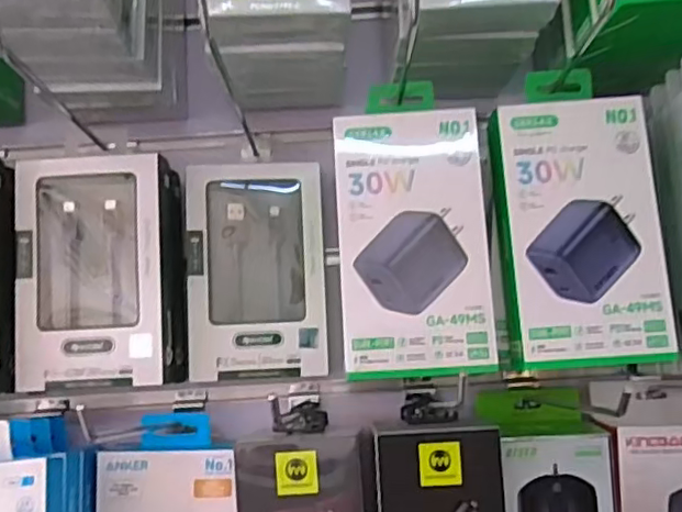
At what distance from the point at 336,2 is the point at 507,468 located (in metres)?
0.315

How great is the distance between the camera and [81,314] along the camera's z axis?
1.507 feet

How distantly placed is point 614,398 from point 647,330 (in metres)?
0.122

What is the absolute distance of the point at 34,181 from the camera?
0.453 m

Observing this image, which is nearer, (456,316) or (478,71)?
(456,316)

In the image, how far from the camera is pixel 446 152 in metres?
0.404

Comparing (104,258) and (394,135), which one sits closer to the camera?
(394,135)

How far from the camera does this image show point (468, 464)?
41.6 cm

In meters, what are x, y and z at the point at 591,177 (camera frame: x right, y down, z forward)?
(0.153, -0.048, 0.399)

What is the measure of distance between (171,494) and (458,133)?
0.305 metres

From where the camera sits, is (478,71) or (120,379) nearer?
(120,379)

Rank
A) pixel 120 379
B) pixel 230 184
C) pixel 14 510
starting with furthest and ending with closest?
pixel 230 184 → pixel 120 379 → pixel 14 510

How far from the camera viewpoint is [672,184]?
1.423ft

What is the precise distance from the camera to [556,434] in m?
0.445

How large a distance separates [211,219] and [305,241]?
0.071 m

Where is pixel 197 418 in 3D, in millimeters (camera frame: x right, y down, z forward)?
(-103, 116, 470)

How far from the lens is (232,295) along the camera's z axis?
481 millimetres

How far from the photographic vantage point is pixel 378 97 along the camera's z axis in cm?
43.4

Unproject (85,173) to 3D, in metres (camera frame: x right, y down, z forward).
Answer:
(-0.178, -0.058, 0.455)

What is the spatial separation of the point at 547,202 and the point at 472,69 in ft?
0.506

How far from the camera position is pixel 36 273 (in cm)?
44.8

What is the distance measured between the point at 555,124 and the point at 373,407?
0.239 m

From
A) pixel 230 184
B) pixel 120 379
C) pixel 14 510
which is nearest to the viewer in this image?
pixel 14 510
